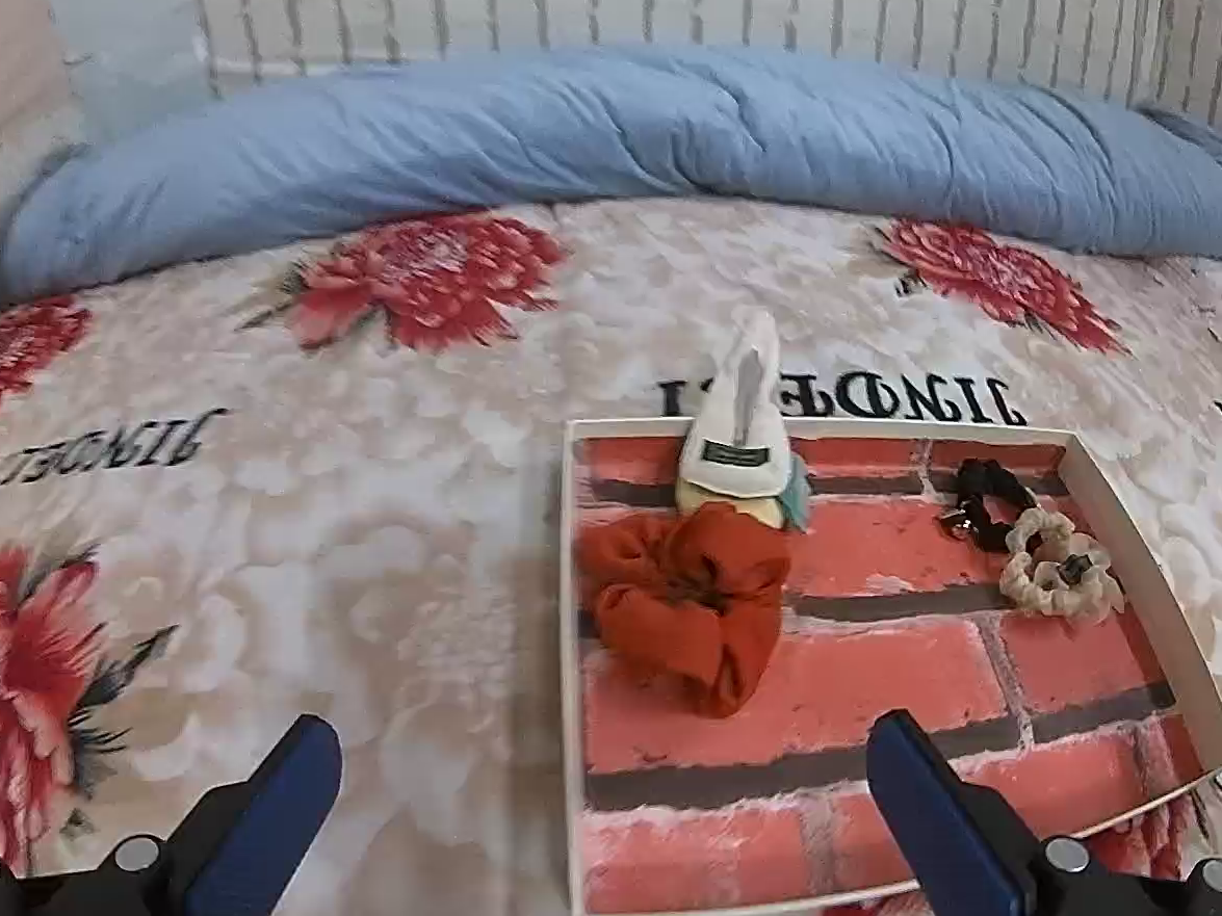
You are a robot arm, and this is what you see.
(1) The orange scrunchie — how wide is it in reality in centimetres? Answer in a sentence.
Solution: The estimated width of the orange scrunchie is 7.7 cm.
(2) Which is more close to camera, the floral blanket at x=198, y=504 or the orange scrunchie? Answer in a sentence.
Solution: Between the floral blanket and the orange scrunchie, the one that comes first in depth is the orange scrunchie.
